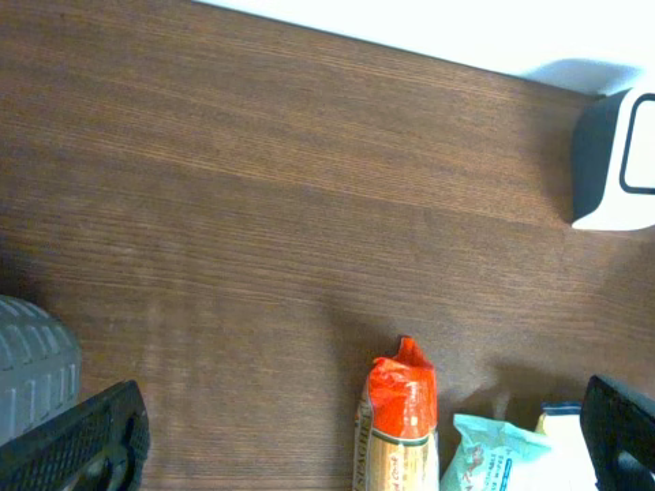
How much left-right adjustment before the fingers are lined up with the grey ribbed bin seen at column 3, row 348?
Left: 0.193 meters
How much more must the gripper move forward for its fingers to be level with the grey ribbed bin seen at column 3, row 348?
0.113 meters
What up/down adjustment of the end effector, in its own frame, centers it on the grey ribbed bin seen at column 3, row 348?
Down: 0.079 meters
